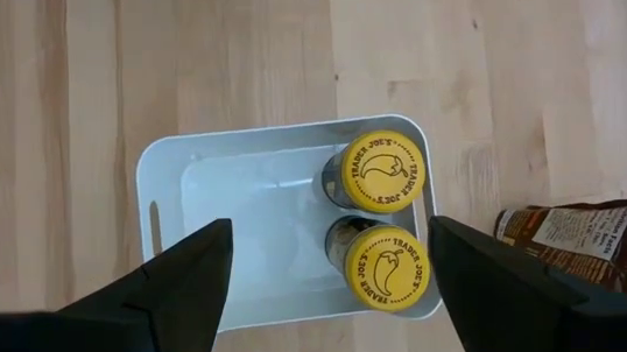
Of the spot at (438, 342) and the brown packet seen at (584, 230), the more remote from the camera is the spot at (438, 342).
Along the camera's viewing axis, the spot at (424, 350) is thirty-three centimetres out.
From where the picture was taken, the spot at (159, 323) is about six centimetres away.
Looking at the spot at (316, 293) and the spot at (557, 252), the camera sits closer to the spot at (557, 252).
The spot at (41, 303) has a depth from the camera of thirty centimetres.
